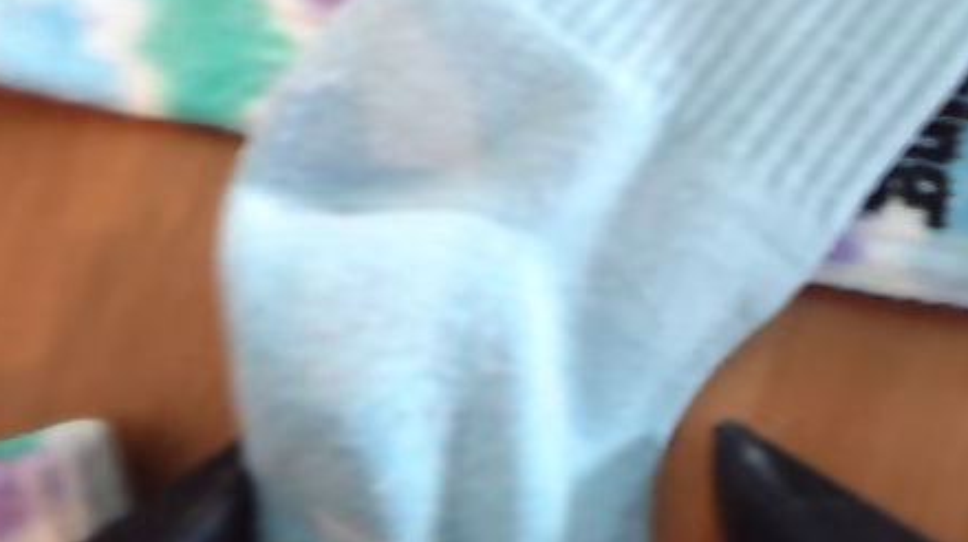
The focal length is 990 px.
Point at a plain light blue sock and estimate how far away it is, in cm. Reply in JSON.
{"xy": [490, 360], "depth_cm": 11.1}
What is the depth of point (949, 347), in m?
0.14
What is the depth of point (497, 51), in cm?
12.9
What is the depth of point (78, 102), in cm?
14.0
